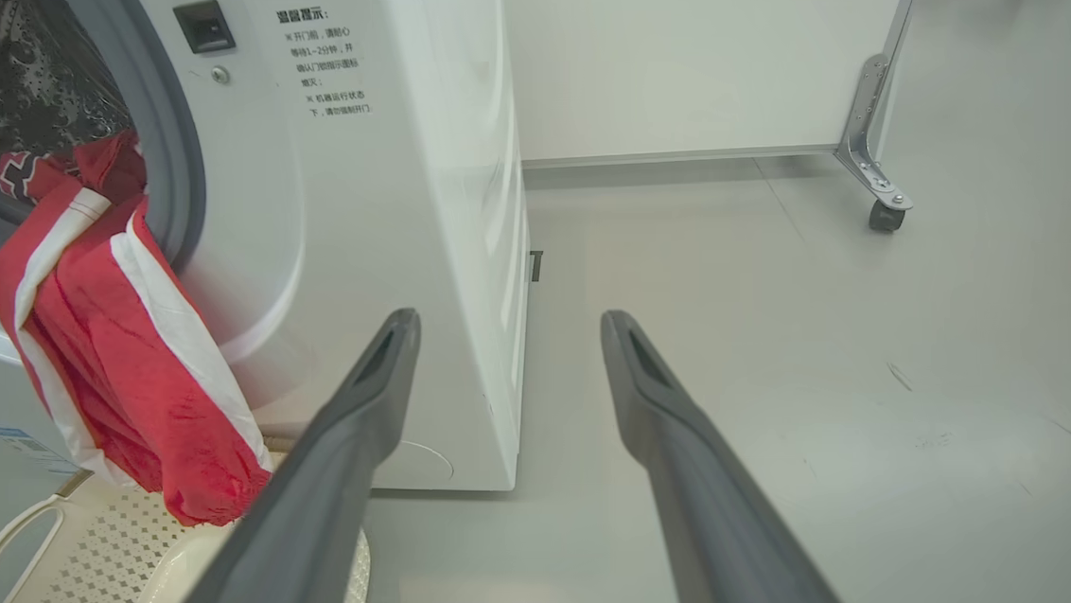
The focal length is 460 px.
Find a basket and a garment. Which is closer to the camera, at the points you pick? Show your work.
Basket: at (116, 530), depth ~ 43.1 cm
Garment: at (137, 388), depth ~ 29.5 cm
Depths: 29.5 < 43.1
Closer: garment
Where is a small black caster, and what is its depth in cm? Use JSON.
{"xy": [886, 218], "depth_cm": 70.3}
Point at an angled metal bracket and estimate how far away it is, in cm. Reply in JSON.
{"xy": [852, 151], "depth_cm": 79.4}
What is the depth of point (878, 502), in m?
0.43
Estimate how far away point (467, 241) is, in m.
0.30
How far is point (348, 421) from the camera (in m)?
0.08
